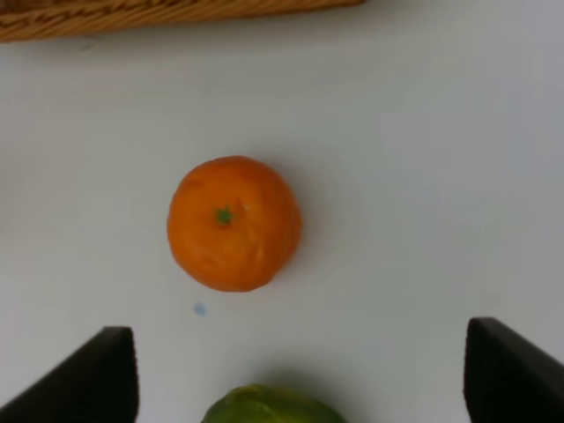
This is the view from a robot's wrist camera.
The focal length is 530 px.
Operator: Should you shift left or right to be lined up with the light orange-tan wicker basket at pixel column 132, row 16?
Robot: left
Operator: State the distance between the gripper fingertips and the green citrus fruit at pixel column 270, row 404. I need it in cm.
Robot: 17 centimeters
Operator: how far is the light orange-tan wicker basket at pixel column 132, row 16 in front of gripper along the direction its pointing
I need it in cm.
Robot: 25 centimeters
